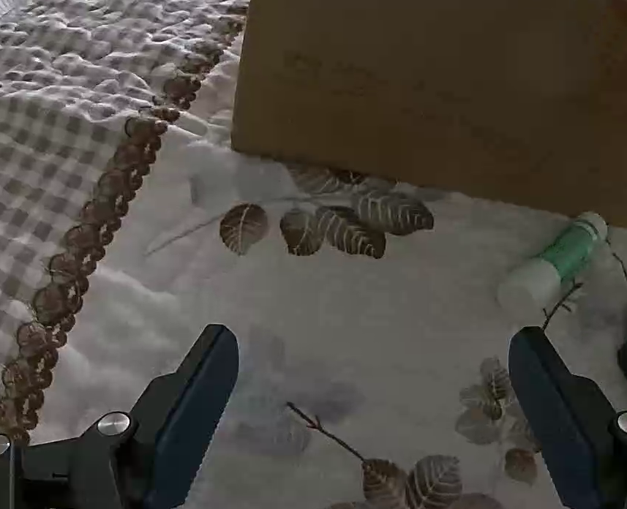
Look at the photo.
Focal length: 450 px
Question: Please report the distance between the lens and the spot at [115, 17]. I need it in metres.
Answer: 0.243 m

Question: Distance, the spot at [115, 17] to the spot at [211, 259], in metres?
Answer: 0.197 m

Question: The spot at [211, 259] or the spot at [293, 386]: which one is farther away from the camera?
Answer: The spot at [211, 259]

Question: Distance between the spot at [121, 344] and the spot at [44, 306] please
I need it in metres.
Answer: 0.033 m

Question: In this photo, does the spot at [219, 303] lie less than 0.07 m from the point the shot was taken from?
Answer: No

